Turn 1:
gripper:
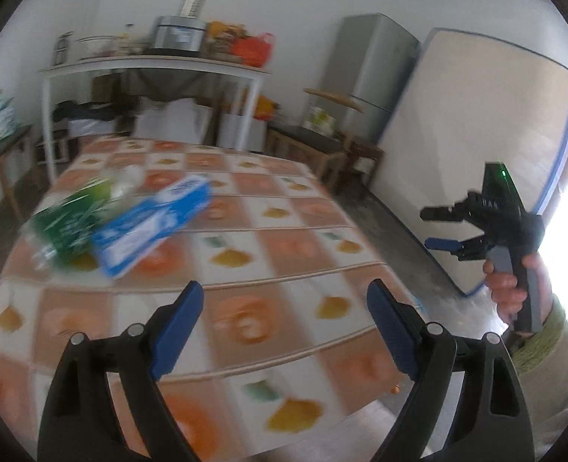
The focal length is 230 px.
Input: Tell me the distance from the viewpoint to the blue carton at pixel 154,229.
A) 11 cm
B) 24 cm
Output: B
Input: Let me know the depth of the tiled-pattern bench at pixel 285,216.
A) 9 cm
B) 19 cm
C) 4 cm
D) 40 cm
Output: D
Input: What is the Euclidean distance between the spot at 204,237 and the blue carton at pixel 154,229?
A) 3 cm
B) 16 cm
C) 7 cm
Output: C
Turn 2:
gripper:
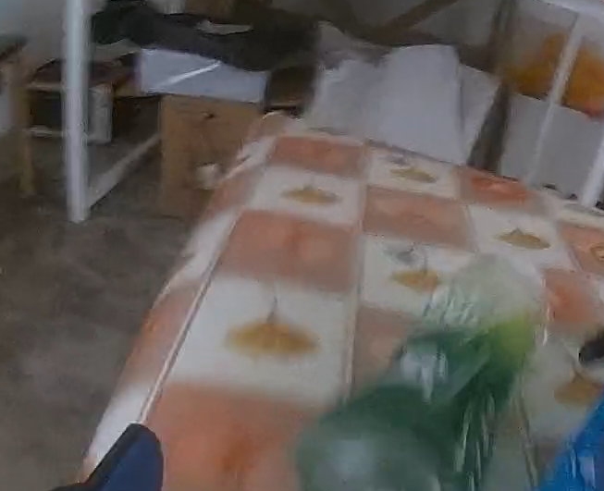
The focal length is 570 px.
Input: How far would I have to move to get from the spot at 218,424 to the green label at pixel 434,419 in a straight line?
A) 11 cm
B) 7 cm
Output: A
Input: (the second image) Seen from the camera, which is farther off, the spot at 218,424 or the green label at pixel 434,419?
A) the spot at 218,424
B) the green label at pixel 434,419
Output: A
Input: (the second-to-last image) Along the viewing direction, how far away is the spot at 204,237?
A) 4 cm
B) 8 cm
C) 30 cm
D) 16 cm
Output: C
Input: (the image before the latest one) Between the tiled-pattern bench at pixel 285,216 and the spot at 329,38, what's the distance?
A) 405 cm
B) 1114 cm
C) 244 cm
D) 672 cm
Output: C
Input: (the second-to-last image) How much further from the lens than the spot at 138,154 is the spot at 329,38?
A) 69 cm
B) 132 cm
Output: B
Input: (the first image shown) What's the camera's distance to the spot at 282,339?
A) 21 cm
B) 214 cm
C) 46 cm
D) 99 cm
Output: A
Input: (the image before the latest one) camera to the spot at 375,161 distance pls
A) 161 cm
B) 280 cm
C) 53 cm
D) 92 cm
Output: A
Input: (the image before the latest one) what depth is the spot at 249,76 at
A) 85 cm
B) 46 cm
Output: A
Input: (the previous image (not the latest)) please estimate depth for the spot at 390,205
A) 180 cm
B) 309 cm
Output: A
